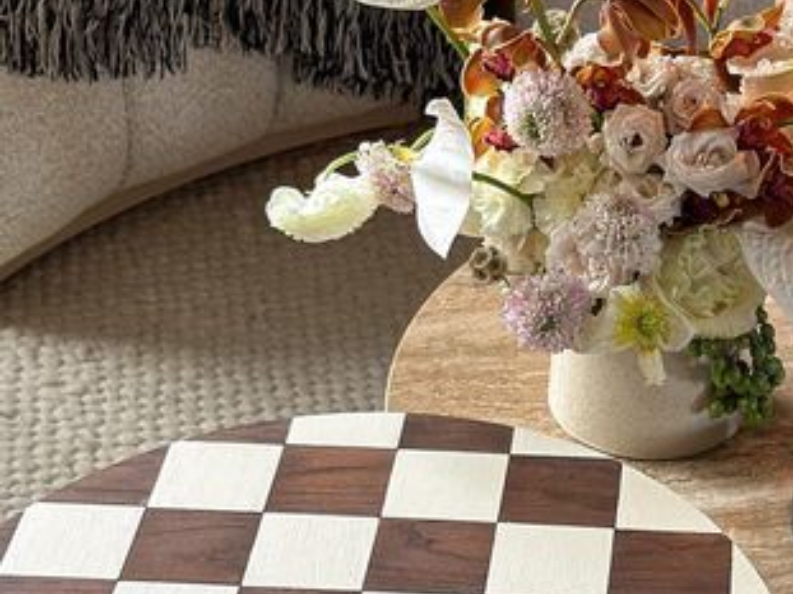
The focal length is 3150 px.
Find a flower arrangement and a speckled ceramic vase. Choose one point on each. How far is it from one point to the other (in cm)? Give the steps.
Flower arrangement: pixel (641, 126), depth ≈ 202.1 cm
Speckled ceramic vase: pixel (633, 406), depth ≈ 220.2 cm
Difference in the image plane ≈ 17.3 cm
Depth difference = 220.2 - 202.1 = 18.1 cm
Total distance = sqrt(difference in the image plane^2 + depth difference^2) = sqrt(17.3^2 + 18.1^2) = 25.0 cm
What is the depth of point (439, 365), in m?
2.304
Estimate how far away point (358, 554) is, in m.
2.069
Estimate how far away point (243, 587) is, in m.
2.038
